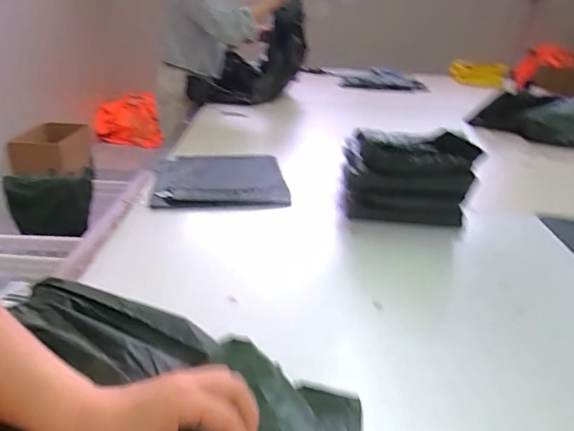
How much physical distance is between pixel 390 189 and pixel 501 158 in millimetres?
821

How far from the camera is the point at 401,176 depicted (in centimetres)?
86.5

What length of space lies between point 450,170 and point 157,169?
68.8 cm

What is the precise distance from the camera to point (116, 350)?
0.517 m

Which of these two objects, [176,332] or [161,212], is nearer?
[176,332]

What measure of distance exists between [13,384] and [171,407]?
0.348 feet

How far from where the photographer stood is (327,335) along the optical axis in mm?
863

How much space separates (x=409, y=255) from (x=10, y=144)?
8.118 feet

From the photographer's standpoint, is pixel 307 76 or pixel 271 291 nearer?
pixel 271 291

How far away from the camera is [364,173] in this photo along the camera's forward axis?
0.882m

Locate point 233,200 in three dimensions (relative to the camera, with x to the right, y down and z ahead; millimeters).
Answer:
(-118, -33, 955)

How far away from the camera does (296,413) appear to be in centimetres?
41.7

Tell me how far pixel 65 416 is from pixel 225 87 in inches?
66.27

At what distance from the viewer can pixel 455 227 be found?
916 millimetres

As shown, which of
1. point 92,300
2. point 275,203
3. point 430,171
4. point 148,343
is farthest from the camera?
point 275,203

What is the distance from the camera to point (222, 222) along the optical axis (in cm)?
92.4

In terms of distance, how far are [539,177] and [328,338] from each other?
0.955 metres

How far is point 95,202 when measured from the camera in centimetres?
200.9

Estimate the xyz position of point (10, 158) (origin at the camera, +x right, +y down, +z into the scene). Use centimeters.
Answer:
(-158.7, -32.7, 249.5)

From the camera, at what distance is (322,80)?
9.252 ft

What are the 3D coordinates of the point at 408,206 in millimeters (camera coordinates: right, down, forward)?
(250, -18, 898)

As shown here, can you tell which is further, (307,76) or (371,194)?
(307,76)

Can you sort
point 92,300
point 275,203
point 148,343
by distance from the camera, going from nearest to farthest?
point 148,343 < point 92,300 < point 275,203
